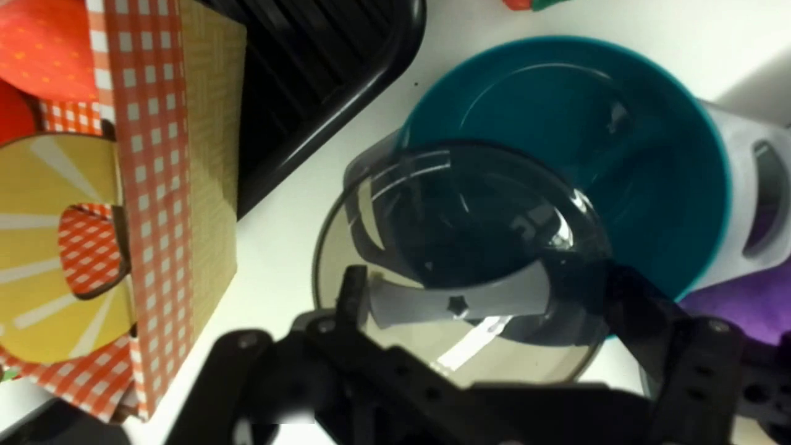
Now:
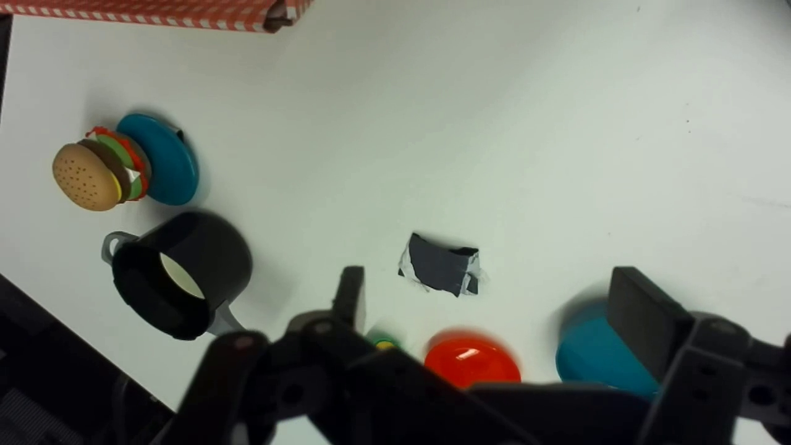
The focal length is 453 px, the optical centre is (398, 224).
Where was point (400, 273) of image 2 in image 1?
out of view
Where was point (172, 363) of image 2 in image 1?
out of view
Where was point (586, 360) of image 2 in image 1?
out of view
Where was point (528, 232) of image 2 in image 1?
out of view
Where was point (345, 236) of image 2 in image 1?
out of view
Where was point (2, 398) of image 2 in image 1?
out of view
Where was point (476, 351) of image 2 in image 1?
out of view
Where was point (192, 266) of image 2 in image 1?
out of view
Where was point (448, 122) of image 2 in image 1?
hidden
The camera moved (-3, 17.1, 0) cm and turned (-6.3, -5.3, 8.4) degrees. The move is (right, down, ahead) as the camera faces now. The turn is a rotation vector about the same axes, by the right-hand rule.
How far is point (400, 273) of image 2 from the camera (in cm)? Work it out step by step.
Same point in image 1: out of view, so can't triangulate
Estimated depth ≈ 42.9 cm
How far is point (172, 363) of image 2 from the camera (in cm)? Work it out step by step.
Same point in image 1: out of view, so can't triangulate
Estimated depth ≈ 66.2 cm
